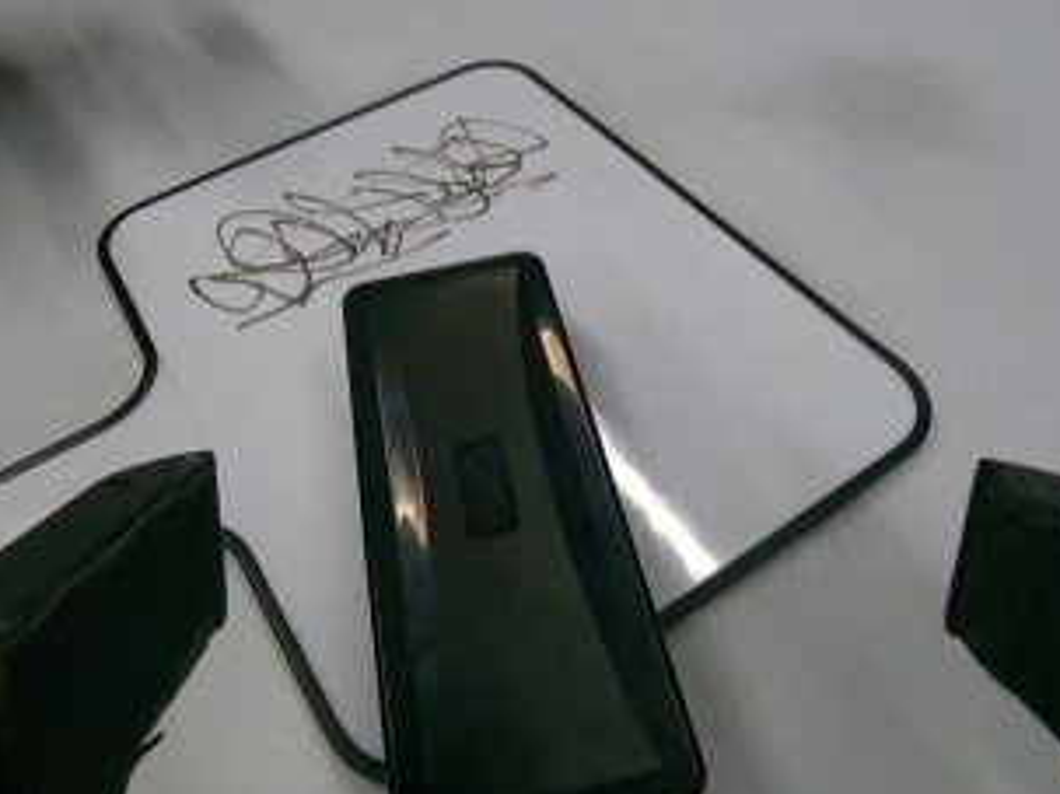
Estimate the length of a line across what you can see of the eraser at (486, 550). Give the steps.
Actual size ~ 4.8 cm
Opposite edges: (367, 564), (628, 535)
Size in the image = sqrt((628 - 367)**2 + (564 - 535)**2) = 263 px
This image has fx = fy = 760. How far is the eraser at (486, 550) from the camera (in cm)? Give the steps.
Depth = focal length * actual size / size in the image = 760 * 4.8 / 263 = 13.9 cm
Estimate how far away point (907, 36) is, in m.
0.28
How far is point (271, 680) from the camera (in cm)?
16.1
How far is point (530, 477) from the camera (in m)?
0.15
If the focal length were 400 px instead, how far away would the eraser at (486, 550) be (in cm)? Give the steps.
Depth = focal length * actual size / size in the image = 400 * 4.8 / 263 = 7.3 cm
